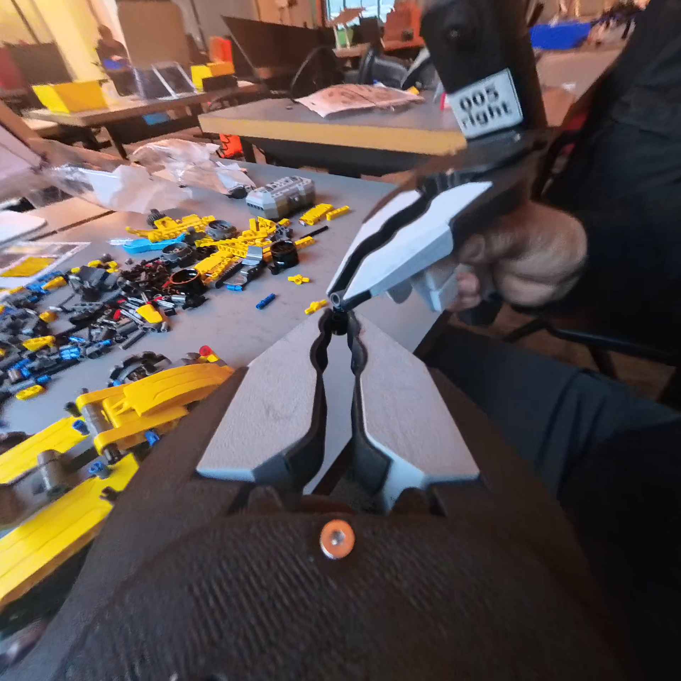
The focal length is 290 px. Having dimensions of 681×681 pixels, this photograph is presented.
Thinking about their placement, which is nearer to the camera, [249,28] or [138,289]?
[138,289]

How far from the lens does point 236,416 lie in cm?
7.8

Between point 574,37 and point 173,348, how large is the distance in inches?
115.87

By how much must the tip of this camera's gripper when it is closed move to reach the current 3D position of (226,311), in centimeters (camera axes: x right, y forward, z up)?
(-11.2, 13.0, 1.4)

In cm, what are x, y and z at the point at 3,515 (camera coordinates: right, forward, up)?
(-14.2, 12.1, -7.4)

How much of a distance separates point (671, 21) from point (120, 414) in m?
1.233

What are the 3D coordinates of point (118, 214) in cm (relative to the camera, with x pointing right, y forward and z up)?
(-38.2, 49.2, 21.8)

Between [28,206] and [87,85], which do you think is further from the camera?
[87,85]

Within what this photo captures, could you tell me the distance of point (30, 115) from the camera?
1.619 m

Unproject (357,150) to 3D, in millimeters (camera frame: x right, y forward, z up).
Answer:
(32, 525, 348)

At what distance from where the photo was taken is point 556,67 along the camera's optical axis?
2.679ft

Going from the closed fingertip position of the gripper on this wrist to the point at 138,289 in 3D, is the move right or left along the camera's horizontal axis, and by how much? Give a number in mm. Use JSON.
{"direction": "left", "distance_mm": 217}

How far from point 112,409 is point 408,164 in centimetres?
53.6

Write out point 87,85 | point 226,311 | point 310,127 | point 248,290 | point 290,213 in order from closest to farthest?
point 226,311 < point 248,290 < point 290,213 < point 310,127 < point 87,85

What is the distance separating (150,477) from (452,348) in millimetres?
327

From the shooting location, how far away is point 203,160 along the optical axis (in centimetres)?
55.4

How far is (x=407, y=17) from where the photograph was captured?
297.2cm

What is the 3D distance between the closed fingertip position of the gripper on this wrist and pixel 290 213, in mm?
351

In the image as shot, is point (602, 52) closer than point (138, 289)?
No

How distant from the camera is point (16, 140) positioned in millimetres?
441

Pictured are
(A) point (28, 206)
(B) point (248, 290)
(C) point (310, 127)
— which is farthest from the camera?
(A) point (28, 206)

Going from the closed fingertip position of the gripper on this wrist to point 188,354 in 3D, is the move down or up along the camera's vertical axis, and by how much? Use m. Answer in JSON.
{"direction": "down", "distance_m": 0.025}

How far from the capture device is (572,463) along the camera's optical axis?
23.8 cm

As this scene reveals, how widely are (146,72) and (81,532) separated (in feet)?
7.220

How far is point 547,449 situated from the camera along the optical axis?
245 millimetres

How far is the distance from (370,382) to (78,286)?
35.6 centimetres

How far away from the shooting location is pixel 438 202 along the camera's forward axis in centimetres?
15.9
